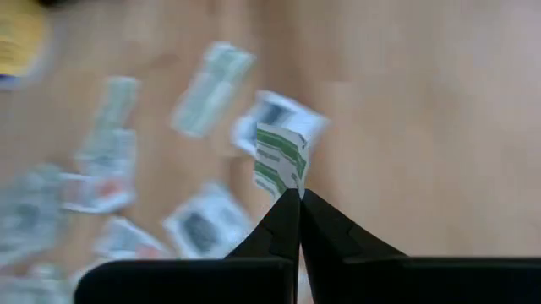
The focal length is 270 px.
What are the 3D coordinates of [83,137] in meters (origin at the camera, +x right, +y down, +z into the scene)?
(-0.187, -0.014, 0.265)

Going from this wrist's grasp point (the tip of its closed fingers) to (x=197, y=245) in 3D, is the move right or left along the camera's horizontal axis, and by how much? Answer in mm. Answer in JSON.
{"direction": "left", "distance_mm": 68}

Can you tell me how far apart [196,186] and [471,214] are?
0.623ft

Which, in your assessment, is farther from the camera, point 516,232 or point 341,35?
point 341,35

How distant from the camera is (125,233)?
222mm

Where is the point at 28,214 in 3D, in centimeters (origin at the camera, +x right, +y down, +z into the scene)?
(-23.2, 6.0, 25.5)

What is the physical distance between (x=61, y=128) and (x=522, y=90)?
0.39 m

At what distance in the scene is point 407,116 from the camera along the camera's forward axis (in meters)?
0.19

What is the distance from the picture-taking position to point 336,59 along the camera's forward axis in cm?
21.4

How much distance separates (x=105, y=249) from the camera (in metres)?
0.22

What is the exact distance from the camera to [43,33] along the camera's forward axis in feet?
0.95

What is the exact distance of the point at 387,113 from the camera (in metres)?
0.19

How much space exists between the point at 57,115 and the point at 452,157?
36.3 cm

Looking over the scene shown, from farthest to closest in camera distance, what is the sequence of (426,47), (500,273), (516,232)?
(426,47) > (516,232) > (500,273)

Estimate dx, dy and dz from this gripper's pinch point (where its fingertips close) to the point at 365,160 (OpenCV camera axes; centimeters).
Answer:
(5.2, -1.2, 7.9)

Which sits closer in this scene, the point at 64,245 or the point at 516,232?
the point at 516,232

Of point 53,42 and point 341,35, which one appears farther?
point 53,42

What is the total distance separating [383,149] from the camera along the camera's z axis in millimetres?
187

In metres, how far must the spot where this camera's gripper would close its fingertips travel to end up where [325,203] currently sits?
0.02

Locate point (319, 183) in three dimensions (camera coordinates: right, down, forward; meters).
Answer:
(0.032, 0.022, 0.193)

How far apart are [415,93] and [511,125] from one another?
0.06 metres

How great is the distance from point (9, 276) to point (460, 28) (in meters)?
0.42

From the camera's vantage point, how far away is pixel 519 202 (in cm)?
15.9

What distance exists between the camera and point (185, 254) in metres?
0.20

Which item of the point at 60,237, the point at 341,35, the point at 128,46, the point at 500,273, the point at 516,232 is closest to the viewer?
the point at 500,273

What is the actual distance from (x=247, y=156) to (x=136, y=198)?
104mm

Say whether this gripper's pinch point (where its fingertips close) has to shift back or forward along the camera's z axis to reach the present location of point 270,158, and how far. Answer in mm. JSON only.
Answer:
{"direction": "forward", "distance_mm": 45}
